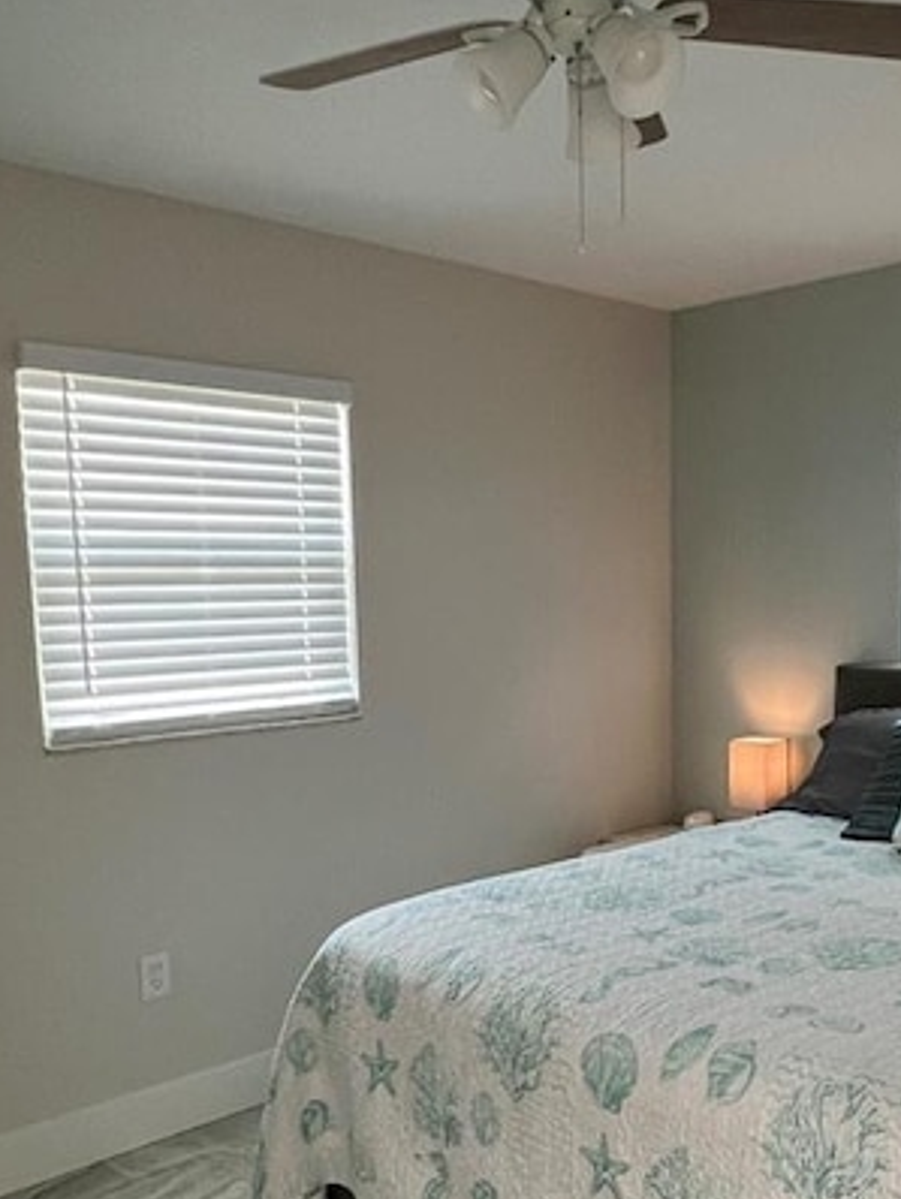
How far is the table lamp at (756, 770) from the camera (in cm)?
407.8
